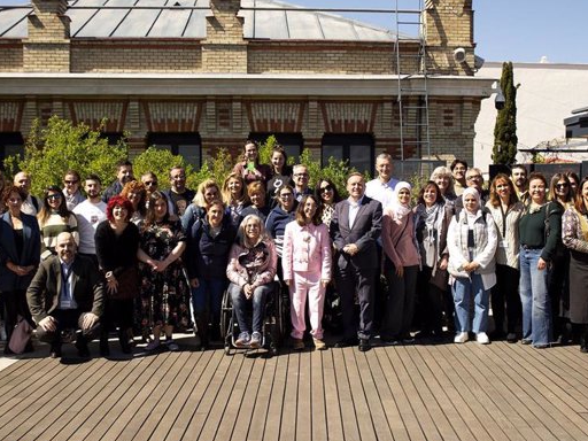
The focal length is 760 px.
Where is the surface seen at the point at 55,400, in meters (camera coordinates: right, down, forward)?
(-2.18, 1.65, 7.02)

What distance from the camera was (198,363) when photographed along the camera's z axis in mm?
8368

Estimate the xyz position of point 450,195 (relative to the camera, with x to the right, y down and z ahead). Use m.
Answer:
(2.04, -0.32, 9.91)

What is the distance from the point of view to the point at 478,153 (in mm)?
49029

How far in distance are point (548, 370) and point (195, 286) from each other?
4.03m

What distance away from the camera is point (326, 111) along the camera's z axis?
19.3 m

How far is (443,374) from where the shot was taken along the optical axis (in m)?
7.81

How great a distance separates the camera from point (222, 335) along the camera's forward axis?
9.11 meters

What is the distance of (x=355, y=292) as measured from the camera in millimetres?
9259

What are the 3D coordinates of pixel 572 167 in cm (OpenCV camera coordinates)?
(647, -124, 1767)

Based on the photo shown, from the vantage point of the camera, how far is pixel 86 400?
7010 millimetres

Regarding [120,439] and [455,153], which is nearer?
[120,439]

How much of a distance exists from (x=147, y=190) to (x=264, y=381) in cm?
334

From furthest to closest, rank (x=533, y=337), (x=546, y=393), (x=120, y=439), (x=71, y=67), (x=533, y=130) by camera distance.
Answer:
(x=533, y=130) > (x=71, y=67) > (x=533, y=337) > (x=546, y=393) > (x=120, y=439)

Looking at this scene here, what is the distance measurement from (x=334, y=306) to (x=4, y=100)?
1279cm

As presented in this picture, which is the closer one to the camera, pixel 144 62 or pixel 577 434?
pixel 577 434

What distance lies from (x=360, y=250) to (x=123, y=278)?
2.76 meters

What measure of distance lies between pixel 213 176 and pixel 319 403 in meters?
8.86

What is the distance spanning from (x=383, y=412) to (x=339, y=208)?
10.6 feet

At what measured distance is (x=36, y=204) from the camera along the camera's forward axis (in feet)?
31.0

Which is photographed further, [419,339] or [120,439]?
[419,339]

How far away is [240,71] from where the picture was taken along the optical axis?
19.0 meters

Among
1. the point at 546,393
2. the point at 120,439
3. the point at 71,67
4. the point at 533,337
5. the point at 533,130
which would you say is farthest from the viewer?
the point at 533,130
